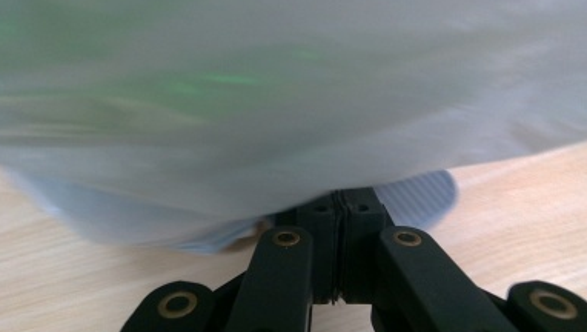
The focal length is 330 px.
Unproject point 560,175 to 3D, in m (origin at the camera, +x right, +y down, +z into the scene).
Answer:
(0.137, 0.005, 0.168)

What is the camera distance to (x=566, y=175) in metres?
0.168

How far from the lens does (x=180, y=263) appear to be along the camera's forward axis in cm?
10.6

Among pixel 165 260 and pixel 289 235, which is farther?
pixel 165 260

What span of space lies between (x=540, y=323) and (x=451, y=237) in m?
0.104

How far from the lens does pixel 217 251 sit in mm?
107

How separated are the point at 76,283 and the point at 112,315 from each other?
2.0cm

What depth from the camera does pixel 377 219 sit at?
0.258 feet

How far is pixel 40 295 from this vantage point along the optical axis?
0.125m

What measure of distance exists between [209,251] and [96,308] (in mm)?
55

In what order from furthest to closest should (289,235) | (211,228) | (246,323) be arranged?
(211,228) > (289,235) > (246,323)

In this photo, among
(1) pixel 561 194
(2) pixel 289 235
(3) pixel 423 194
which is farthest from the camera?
(1) pixel 561 194

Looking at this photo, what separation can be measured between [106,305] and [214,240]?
0.055 m

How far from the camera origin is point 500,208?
6.13 inches

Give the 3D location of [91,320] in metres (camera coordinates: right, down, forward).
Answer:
(-0.074, 0.057, 0.122)

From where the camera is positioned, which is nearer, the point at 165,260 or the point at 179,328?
the point at 179,328

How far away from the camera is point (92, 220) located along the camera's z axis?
0.106 meters

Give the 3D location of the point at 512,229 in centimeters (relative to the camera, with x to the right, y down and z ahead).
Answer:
(10.0, 2.9, 15.0)

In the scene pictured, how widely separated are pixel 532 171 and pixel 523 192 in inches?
0.64

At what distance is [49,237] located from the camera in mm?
120

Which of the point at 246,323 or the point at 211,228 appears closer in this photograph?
the point at 246,323

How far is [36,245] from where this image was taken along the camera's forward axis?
5.16 inches

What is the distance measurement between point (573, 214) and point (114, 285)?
0.657 feet
